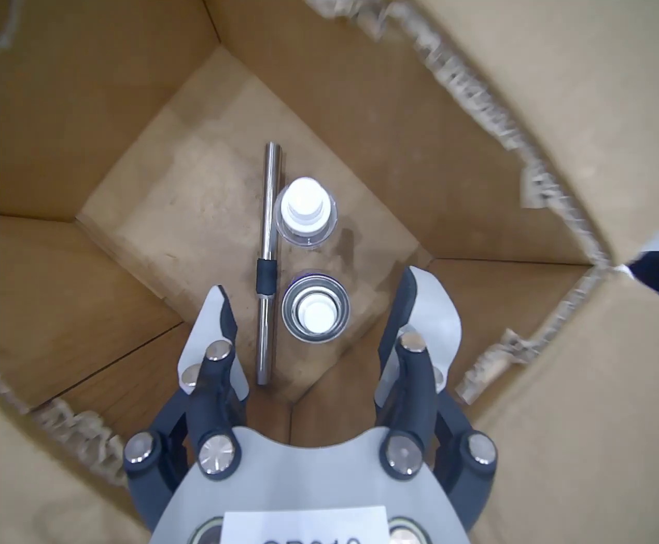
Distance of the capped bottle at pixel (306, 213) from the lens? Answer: around 11.5 centimetres
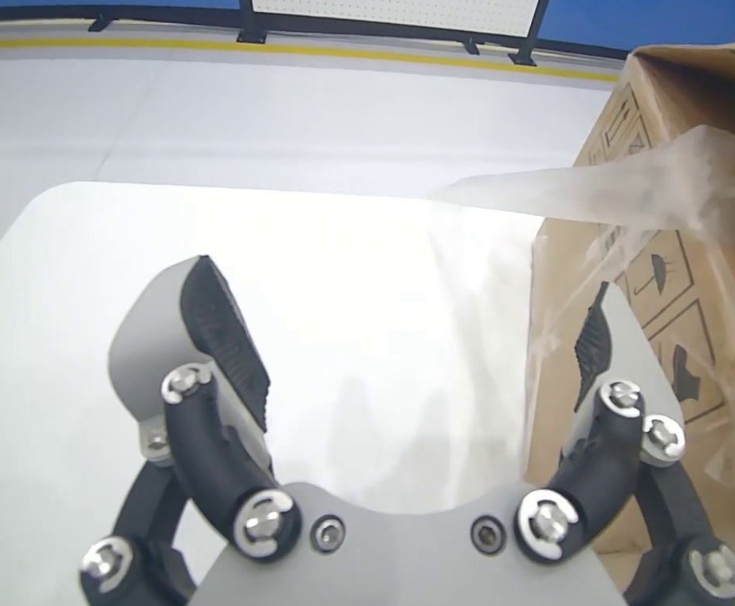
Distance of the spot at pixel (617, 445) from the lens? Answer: around 6.9 centimetres
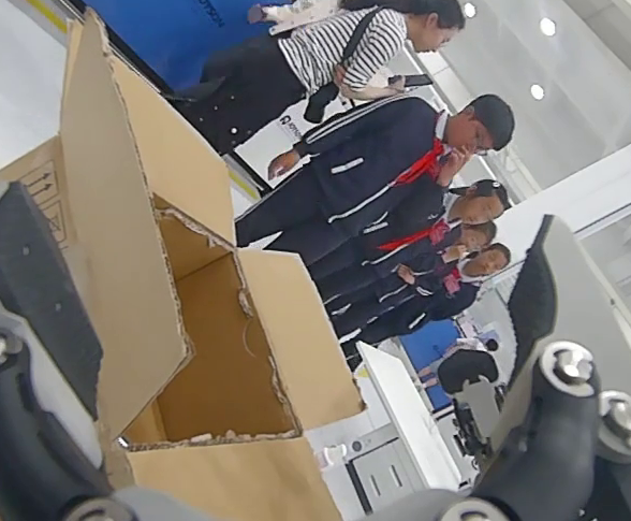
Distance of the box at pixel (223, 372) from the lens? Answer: around 56.2 centimetres
